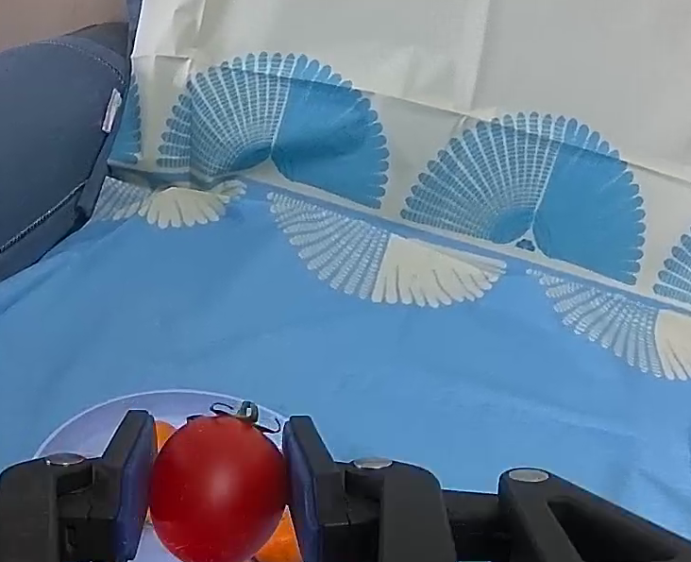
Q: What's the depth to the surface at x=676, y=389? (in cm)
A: Around 60.9 centimeters
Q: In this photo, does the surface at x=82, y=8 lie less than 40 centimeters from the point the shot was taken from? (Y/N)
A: N
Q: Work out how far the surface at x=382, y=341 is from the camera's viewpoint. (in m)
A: Around 0.619 meters
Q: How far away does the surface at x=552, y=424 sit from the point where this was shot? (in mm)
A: Around 550 millimeters
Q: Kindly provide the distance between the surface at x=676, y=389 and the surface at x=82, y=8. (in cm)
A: Around 95.2 centimeters
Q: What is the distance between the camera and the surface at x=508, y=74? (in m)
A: Around 0.721 meters
